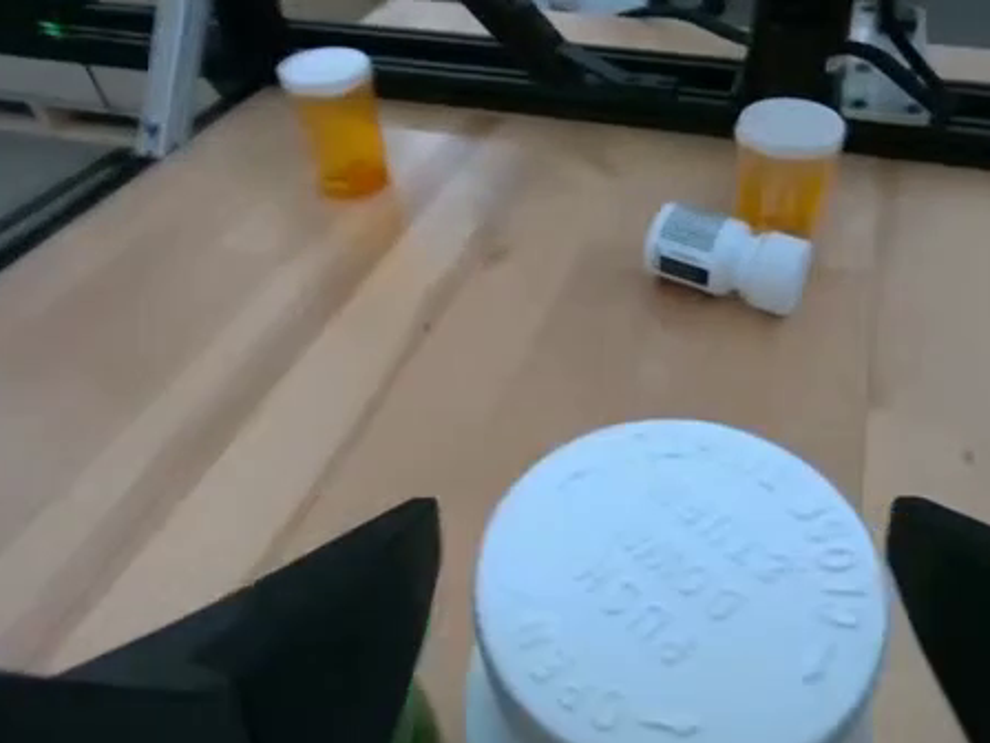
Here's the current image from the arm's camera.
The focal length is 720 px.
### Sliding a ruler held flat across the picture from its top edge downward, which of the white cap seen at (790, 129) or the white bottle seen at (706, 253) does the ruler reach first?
the white cap

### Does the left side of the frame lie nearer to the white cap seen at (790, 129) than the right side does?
no

